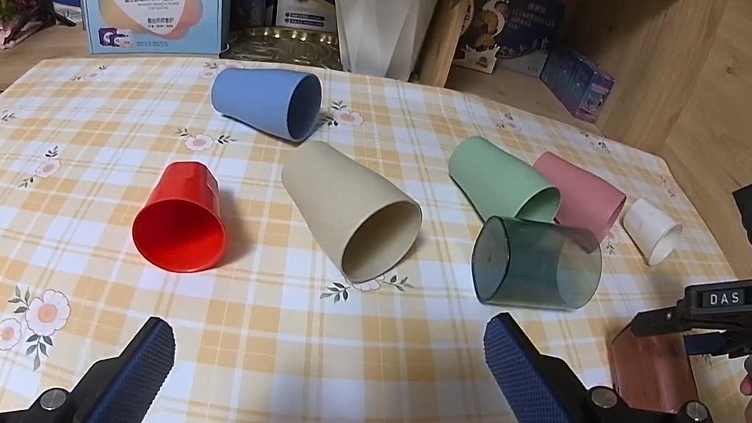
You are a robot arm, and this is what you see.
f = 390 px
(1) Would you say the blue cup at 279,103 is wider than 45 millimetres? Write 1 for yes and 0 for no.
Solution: 1
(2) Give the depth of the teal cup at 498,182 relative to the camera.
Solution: The distance from the camera to the teal cup at 498,182 is 311 millimetres.
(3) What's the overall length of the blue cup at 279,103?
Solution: The physical length of the blue cup at 279,103 comes to roughly 118 millimetres.
